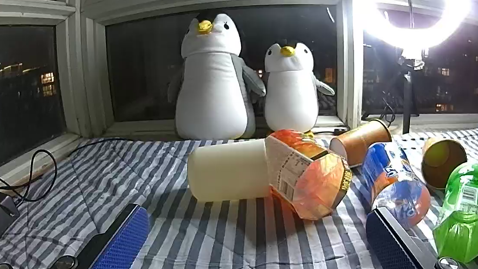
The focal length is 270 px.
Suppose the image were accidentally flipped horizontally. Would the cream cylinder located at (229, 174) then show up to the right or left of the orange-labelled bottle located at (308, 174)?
Right.
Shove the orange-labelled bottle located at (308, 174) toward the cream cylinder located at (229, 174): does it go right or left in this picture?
Left.
